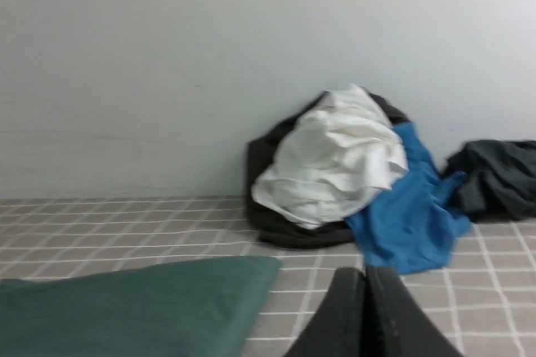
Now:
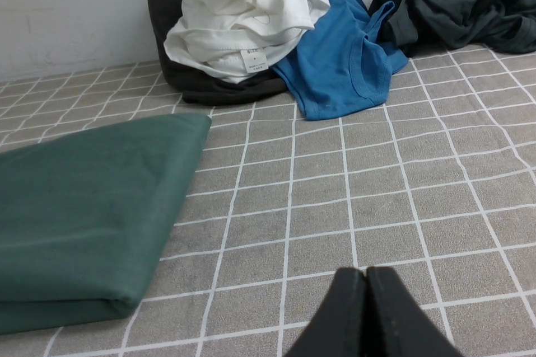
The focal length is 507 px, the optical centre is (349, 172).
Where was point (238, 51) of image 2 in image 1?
[317, 202]
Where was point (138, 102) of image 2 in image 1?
[216, 234]
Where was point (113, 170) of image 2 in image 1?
[189, 304]
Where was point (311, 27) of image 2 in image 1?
[388, 188]
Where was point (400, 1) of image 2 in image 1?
[472, 173]
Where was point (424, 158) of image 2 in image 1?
[483, 332]
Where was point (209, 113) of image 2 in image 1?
[280, 254]
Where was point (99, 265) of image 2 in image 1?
out of view
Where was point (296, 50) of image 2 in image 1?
[369, 206]
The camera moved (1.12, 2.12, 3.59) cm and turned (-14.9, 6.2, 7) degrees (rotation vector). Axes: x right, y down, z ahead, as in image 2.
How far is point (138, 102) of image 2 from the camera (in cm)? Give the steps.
Match in image 1: (216, 234)
Lens distortion: small
Without the rotation = (216, 234) rotated by (14.9, -6.2, -7) degrees = (156, 121)
Shift in y = 121 - 102 = 19 px
Pixels from centre = 121 - 172 = -51 px
Depth = (focal length * move down - pixels from centre * move ahead) / shift = (507 * 2.12 - (-51) * 3.59) / 19 = (1074.84 - (-183.09)) / 19 = 1257.93 / 19 = 66.2 cm
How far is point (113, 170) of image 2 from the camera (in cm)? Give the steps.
Match in image 1: (189, 304)
Lens distortion: small
Without the rotation = (189, 304) rotated by (14.9, -6.2, -7) degrees = (143, 194)
Shift in x = 143 - 113 = 30 px
Pixels from centre = 143 - 349 = -206 px
Depth = (focal length * move right - pixels from centre * move ahead) / shift = (507 * 1.12 - (-206) * 3.59) / 30 = (567.84 - (-739.54)) / 30 = 1307.38 / 30 = 43.6 cm
